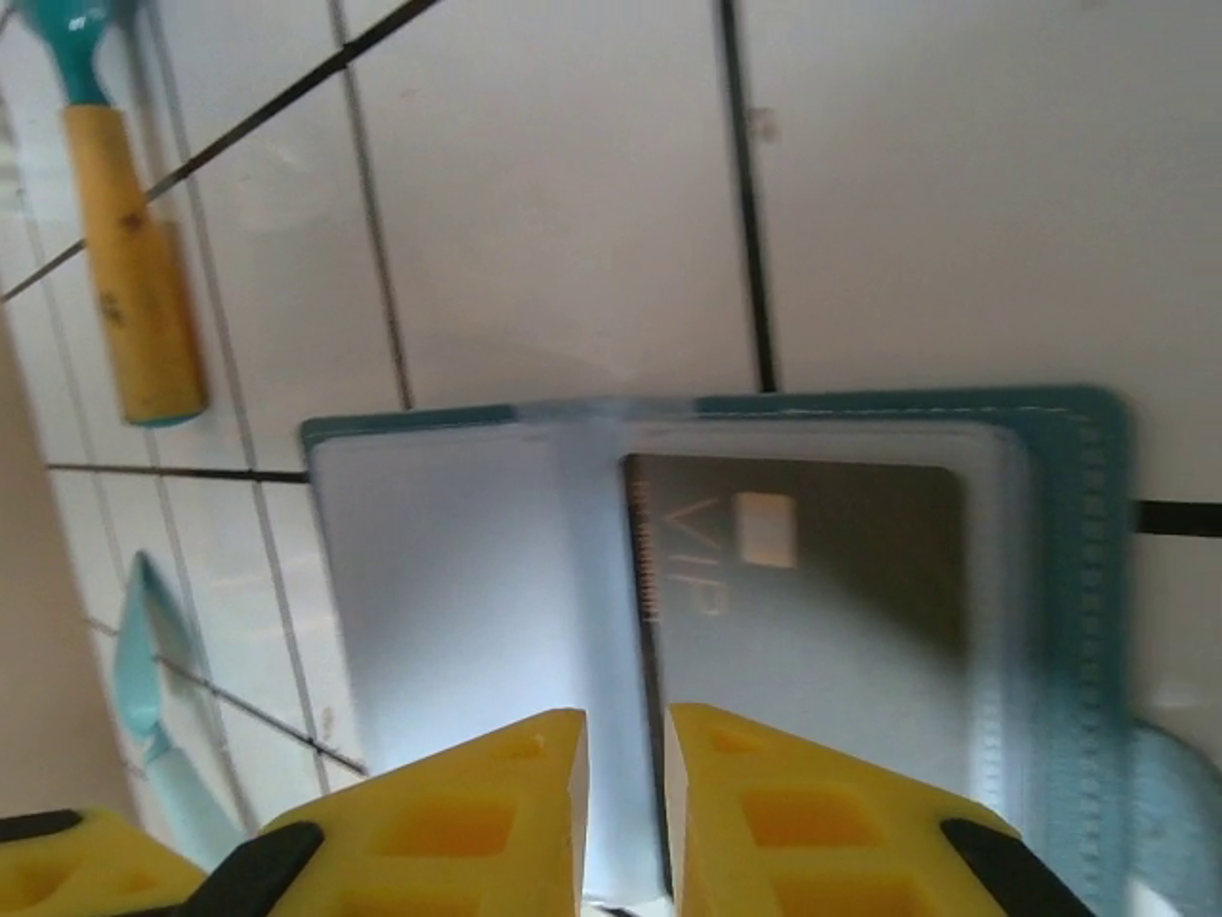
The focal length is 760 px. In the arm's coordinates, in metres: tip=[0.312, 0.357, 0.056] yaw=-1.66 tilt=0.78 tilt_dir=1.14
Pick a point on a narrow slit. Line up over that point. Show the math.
Narrow slit: at (650, 660)
Going straight down, the gripper lands at: (763, 655)
Error right in the picture ≈ -0.021 m
Error up in the picture ≈ -0.007 m
Picture right, in the arm's axes = (cos(yaw), sin(yaw)) = (cos(-1.66), sin(-1.66)) = (-0.089, -0.996)
Picture up, in the arm's axes = (-sin(yaw), cos(yaw)) = (0.996, -0.089)
Move = error right × picture right + error up × picture up = -0.021 × (-0.089, -0.996) + (-0.007) × (0.996, -0.089) = (-0.005, 0.022) m
Target = tip + move = (0.312, 0.357) + (-0.005, 0.022) = (0.307, 0.379) m
Length of the move = √((-0.005)² + 0.022²) = 0.023 m
Lined up before moving (within 0.02 m)? 0.023 ≥ 0.02, so no
